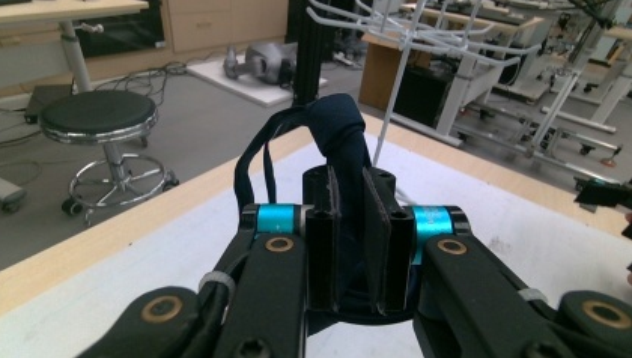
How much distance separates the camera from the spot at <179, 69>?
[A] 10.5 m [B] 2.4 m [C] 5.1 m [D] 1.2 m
B
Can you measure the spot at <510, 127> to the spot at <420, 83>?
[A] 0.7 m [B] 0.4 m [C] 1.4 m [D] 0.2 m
A
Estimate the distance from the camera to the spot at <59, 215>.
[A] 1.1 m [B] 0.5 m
A
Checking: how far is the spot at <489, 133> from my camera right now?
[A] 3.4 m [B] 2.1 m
B
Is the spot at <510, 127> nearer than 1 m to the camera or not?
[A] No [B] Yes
A
